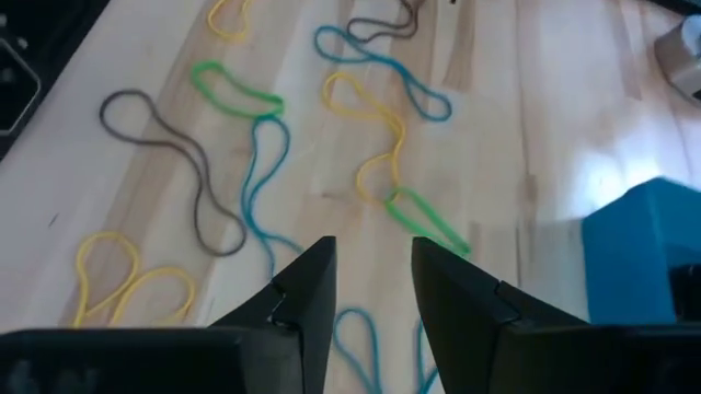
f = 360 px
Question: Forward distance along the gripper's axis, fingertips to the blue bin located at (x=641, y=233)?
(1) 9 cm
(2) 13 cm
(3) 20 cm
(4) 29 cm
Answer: (2) 13 cm

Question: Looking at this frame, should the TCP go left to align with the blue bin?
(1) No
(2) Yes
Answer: (1) No

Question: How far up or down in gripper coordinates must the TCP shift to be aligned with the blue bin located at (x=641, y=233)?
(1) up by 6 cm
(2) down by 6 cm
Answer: (2) down by 6 cm

